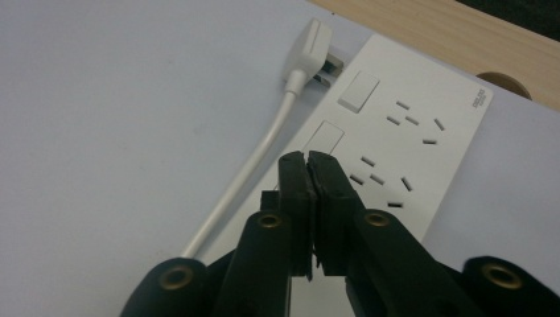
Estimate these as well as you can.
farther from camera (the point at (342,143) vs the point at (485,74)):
point at (485,74)
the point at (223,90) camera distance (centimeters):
20.4
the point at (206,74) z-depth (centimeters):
21.0
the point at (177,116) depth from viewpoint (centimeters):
19.6
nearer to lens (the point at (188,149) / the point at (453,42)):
point at (188,149)
